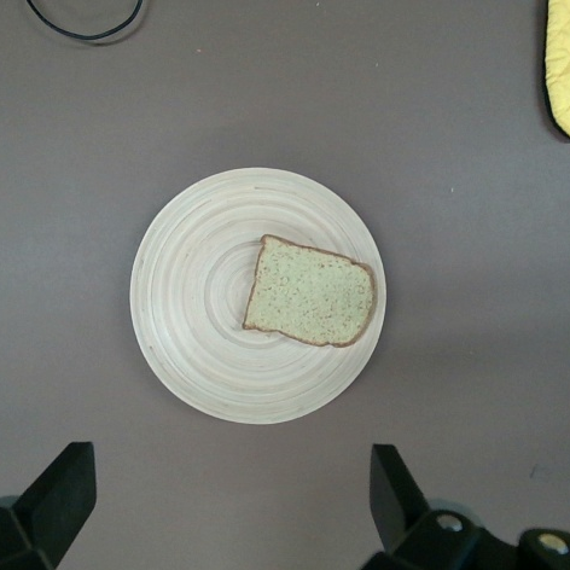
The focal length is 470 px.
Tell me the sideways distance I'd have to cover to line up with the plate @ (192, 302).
8 cm left, more or less.
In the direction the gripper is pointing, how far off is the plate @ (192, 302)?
Roughly 42 cm.
